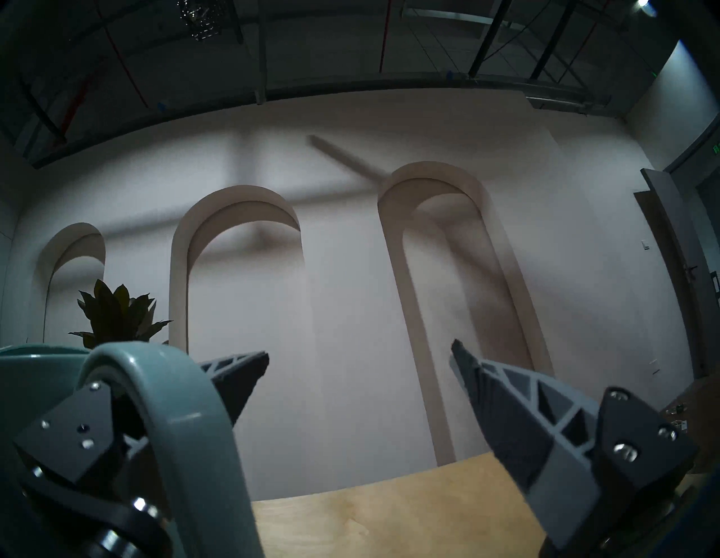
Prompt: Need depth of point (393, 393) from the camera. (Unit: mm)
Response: 1358 mm

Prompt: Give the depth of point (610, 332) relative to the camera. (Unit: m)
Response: 1.519 m

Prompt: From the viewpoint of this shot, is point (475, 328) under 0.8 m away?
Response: no

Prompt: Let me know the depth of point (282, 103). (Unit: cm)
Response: 202.9 cm

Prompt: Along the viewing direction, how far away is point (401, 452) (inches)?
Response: 49.7 in

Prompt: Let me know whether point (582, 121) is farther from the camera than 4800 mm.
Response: no

